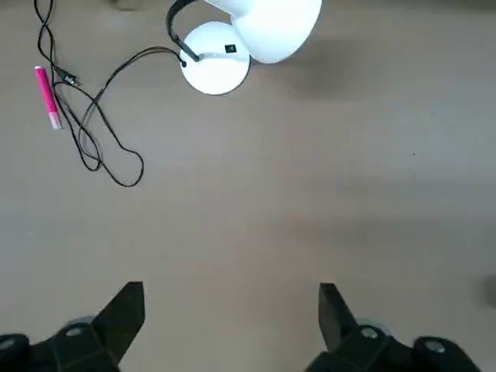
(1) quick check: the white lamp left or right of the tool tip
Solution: right
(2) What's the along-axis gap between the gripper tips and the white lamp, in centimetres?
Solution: ~18.7 cm
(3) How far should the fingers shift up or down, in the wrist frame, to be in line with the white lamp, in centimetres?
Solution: 19.9 cm up
